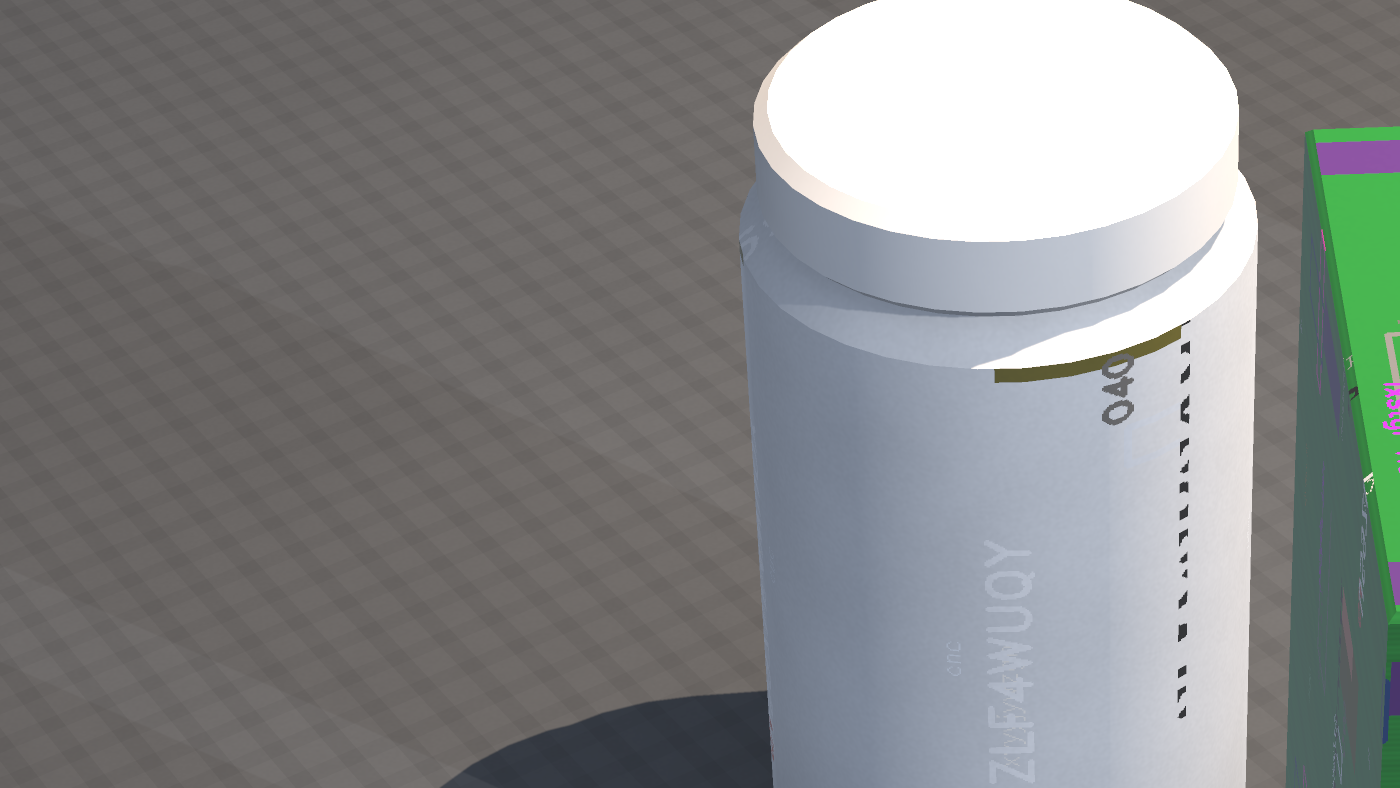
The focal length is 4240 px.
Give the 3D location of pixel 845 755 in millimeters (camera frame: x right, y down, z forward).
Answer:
(21, 51, 603)

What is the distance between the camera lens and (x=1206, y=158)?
1.823 feet

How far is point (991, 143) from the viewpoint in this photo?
56.0 cm

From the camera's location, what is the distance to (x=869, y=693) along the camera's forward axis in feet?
1.944

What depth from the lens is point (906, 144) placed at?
0.561m

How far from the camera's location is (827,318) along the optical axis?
22.11 inches

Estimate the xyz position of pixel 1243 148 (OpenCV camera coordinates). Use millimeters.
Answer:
(102, -46, 795)

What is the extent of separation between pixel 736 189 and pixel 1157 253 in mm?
247

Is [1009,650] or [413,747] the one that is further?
[413,747]

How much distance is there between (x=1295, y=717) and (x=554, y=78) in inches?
14.70

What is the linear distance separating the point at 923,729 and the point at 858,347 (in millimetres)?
63

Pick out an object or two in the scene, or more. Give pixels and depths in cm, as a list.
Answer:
- jar (1002, 399): 55.5 cm

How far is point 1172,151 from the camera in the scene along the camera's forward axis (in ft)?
1.823

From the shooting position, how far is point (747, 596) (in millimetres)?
693

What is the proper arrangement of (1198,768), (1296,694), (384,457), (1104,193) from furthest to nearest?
(384,457)
(1198,768)
(1104,193)
(1296,694)

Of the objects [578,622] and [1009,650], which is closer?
[1009,650]

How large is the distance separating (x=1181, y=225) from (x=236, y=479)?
22.8cm

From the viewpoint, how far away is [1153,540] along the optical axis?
57.6cm
